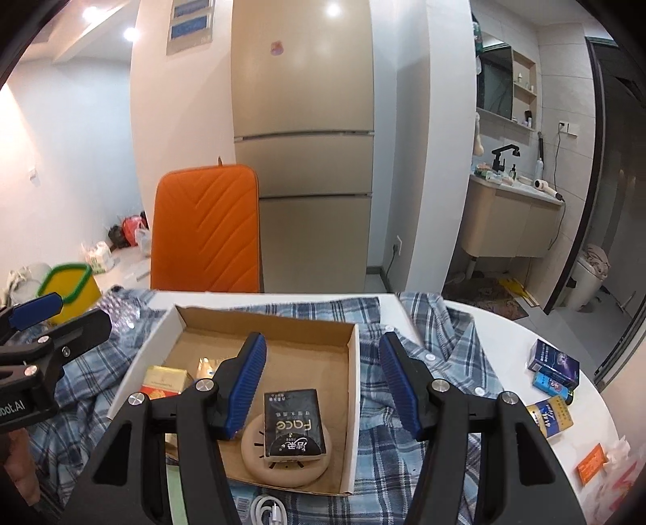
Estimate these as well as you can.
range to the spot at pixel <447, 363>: 252 millimetres
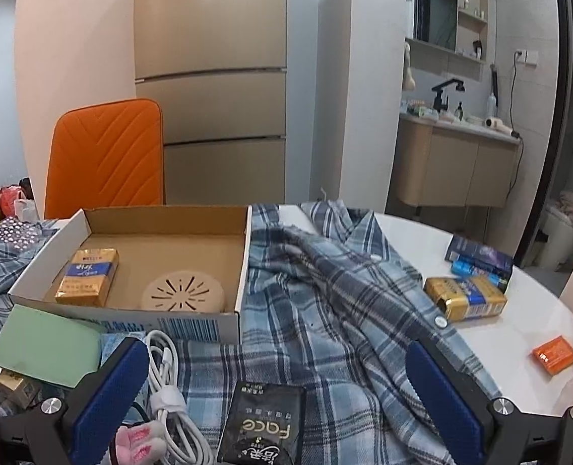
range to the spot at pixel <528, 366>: 207 millimetres
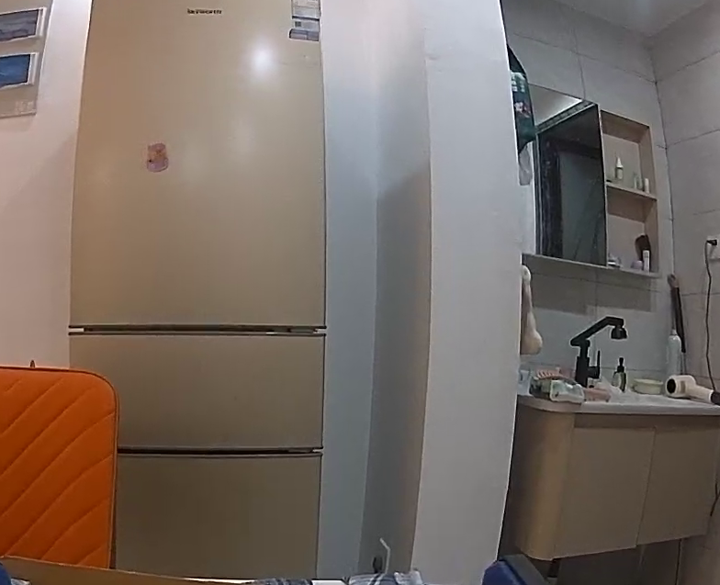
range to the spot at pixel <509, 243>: 1322 millimetres
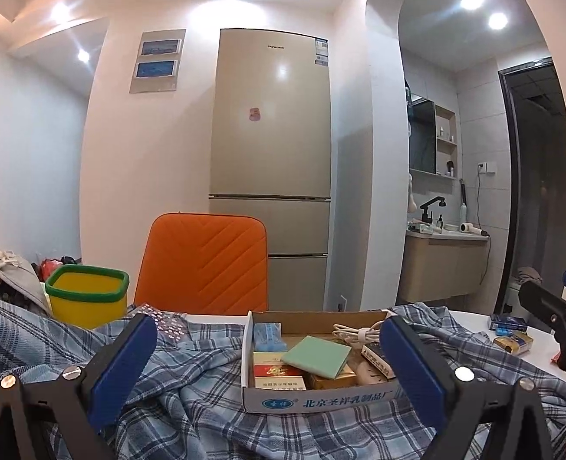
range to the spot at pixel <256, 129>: 1045 millimetres
